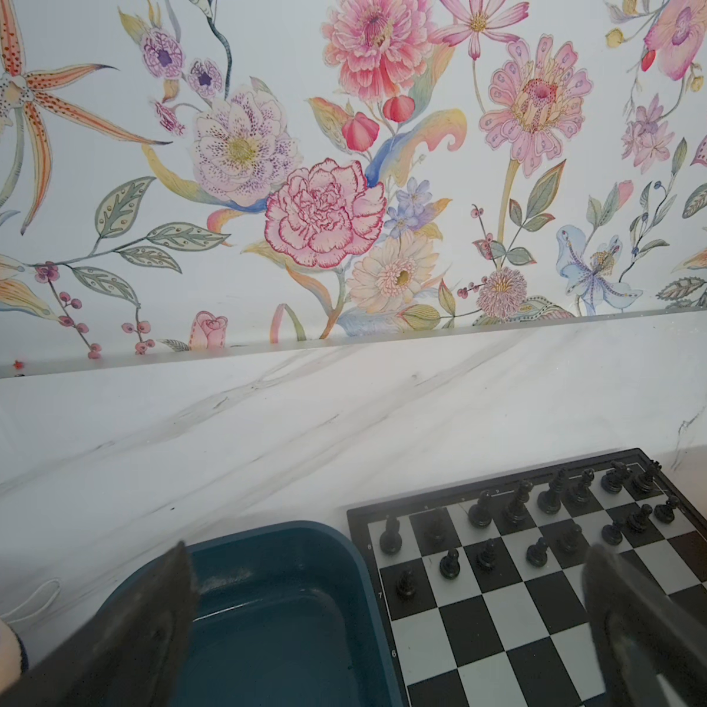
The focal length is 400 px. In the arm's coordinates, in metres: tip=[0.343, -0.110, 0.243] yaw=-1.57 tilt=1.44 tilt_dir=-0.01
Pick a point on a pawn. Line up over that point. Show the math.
Pawn: at (448, 563)
Where the gripper would land: below the picture
Error right in the picture ≈ 0.064 m
Error up in the picture ≈ 0.112 m
Picture right, in the arm's axes = (cos(yaw), sin(yaw)) = (cos(-1.57), sin(-1.57)) = (0.001, -1.000)
Picture up, in the arm's axes = (-sin(yaw), cos(yaw)) = (1.000, 0.001)
Move = error right × picture right + error up × picture up = 0.064 × (0.001, -1.000) + 0.112 × (1.000, 0.001) = (0.112, -0.064) m
Goal = tip + move = (0.343, -0.110) + (0.112, -0.064) = (0.455, -0.174) m
Distance to move = √(0.112² + (-0.064)²) = 0.129 m
Already lined up (within 0.02 m)? 0.129 ≥ 0.02, so no
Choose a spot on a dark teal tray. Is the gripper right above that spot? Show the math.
Dark teal tray: at (287, 627)
Where the gripper would land: below the picture
Error right in the picture ≈ -0.053 m
Error up in the picture ≈ 0.080 m
Picture right, in the arm's axes = (cos(yaw), sin(yaw)) = (cos(-1.57), sin(-1.57)) = (0.001, -1.000)
Picture up, in the arm's axes = (-sin(yaw), cos(yaw)) = (1.000, 0.001)
Move = error right × picture right + error up × picture up = -0.053 × (0.001, -1.000) + 0.080 × (1.000, 0.001) = (0.080, 0.053) m
Goal = tip + move = (0.343, -0.110) + (0.080, 0.053) = (0.423, -0.057) m
Distance to move = √(0.080² + 0.053²) = 0.096 m
Lined up (within 0.02 m)? 0.096 ≥ 0.02, so no
